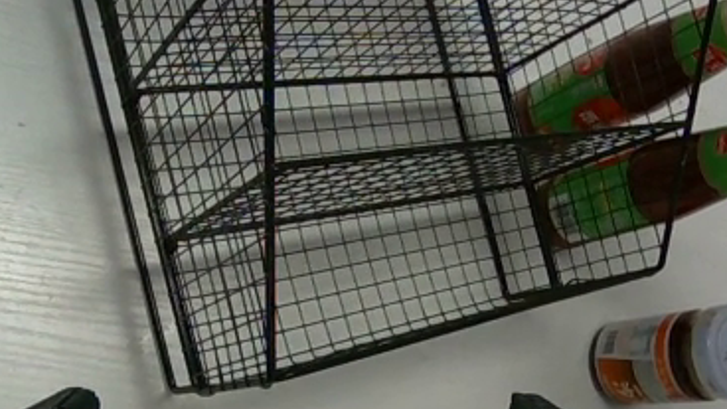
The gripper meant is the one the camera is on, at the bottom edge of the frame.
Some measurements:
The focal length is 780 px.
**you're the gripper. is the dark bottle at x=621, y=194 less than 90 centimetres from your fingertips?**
Yes

